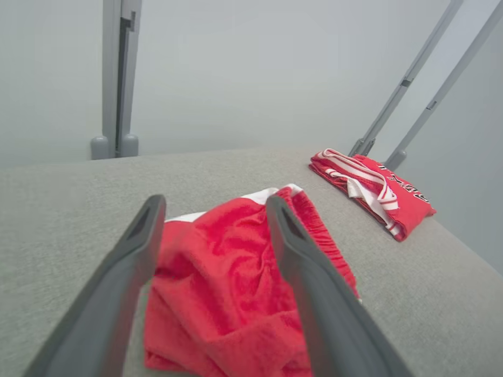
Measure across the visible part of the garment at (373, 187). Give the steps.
Actual span ~ 17.9 cm
Edges: (327, 149), (418, 224)
Span in the image = sqrt((418 - 327)**2 + (224 - 149)**2) = 118 px
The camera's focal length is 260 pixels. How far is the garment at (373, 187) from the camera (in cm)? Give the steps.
Depth = focal length * actual span / span in the image = 260 * 17.9 / 118 = 39.4 cm
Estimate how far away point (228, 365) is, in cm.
12.1
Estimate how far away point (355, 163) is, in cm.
44.7
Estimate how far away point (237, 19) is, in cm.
58.7
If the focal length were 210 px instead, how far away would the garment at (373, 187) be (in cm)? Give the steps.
Depth = focal length * actual span / span in the image = 210 * 17.9 / 118 = 31.9 cm
